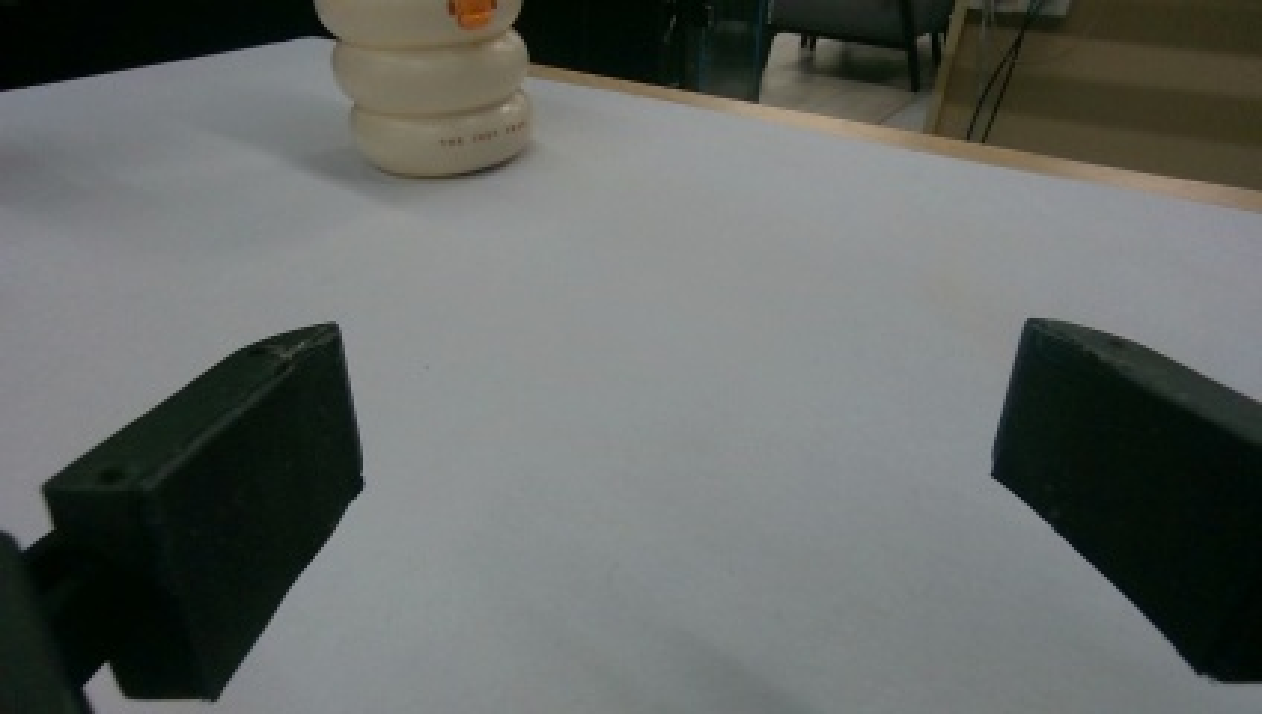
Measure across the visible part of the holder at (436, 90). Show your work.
True span ≈ 9.2 cm
Edge pixels: (343, 89), (522, 89)
Apparent span = 522 - 343 = 179 px
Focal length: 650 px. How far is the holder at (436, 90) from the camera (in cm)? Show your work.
Distance from the camera = focal length × true span / apparent span = 650 × 9.2 / 179 = 33.4 cm
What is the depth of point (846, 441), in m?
0.190
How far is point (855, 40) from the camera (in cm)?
304.0
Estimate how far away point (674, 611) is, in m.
0.147
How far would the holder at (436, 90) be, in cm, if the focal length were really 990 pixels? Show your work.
Distance from the camera = focal length × true span / apparent span = 990 × 9.2 / 179 = 50.9 cm
